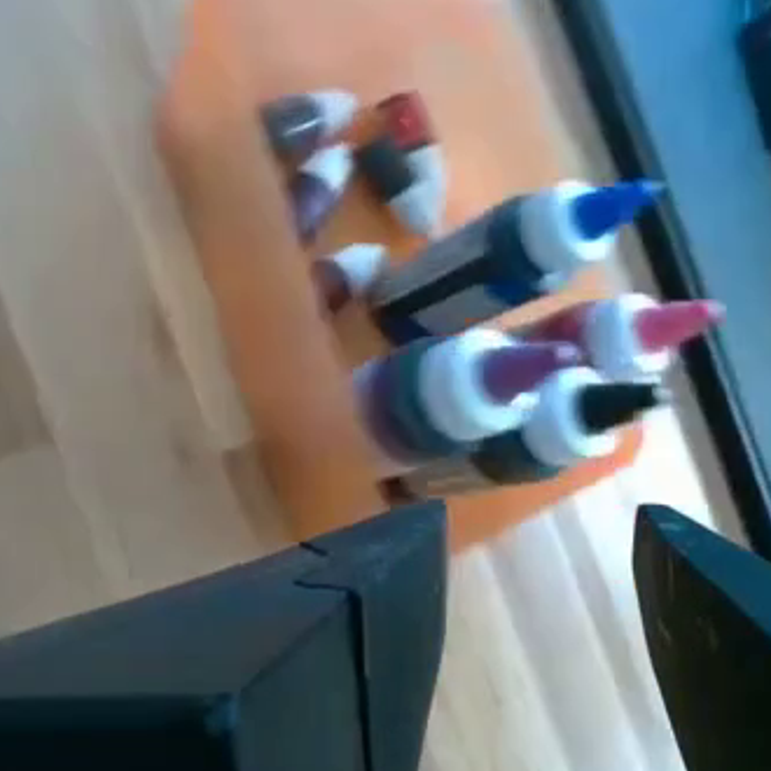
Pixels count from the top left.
What is the fingertip distance to the white cap at <328, 167>? Tell me briefly.
That's about 0.20 metres.
